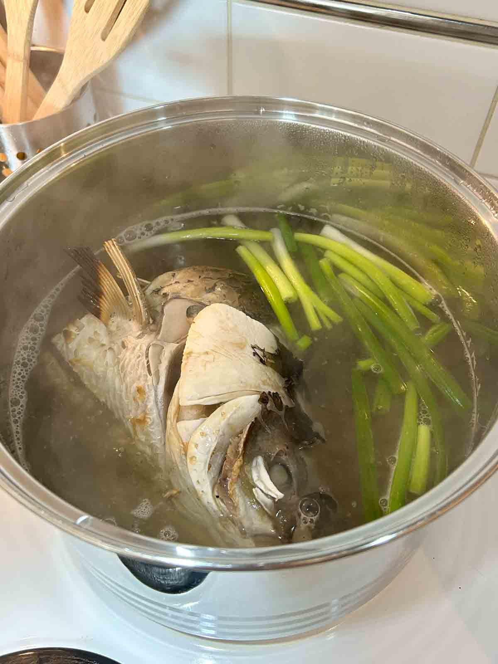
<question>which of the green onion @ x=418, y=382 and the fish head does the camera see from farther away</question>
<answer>The green onion is more distant.</answer>
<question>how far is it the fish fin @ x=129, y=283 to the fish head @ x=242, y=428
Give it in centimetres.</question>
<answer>The distance is about 9.9 cm.</answer>
